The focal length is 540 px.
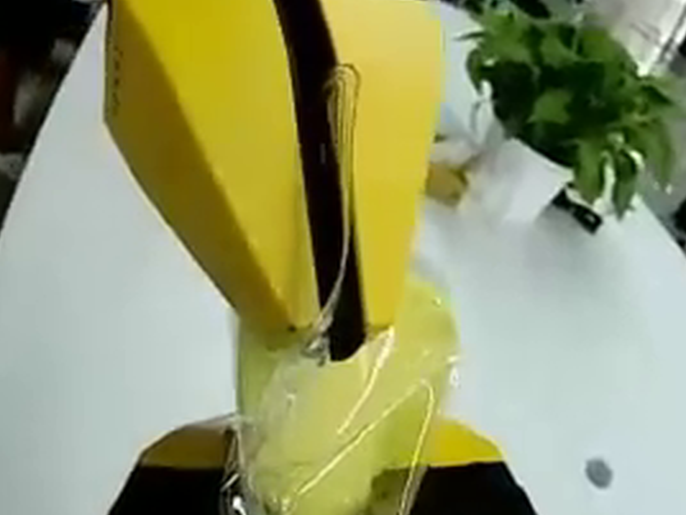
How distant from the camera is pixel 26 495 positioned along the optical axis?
300 millimetres

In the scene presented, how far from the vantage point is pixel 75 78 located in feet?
2.141

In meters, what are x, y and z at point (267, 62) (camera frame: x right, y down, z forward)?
(-0.013, -0.034, 0.089)

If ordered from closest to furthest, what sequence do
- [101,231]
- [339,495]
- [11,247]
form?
[339,495]
[11,247]
[101,231]

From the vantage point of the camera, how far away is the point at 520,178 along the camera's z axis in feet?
2.427

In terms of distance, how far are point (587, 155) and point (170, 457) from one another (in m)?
0.697

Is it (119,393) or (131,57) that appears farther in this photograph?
(119,393)

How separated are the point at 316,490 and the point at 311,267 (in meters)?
0.036

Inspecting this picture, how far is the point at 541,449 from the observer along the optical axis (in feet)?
1.661

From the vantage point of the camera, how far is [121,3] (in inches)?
3.14

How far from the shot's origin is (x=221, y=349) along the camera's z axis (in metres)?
0.460

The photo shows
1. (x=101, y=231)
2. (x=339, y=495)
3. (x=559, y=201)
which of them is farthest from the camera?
(x=559, y=201)

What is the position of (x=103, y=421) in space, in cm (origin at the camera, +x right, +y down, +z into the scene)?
(-17.7, 12.9, 36.7)

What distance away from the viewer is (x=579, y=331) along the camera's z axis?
2.213ft

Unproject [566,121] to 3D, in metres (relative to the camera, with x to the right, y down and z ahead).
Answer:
(0.289, -0.166, 0.635)

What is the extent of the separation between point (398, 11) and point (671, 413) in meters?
0.726

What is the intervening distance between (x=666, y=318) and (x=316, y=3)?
89.7 centimetres

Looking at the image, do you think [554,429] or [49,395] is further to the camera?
[554,429]

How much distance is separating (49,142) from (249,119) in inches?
22.43

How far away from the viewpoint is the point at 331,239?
8.9 cm

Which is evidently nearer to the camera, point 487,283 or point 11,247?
point 11,247

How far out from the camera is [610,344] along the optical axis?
678 mm

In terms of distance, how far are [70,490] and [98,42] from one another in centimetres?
68.3
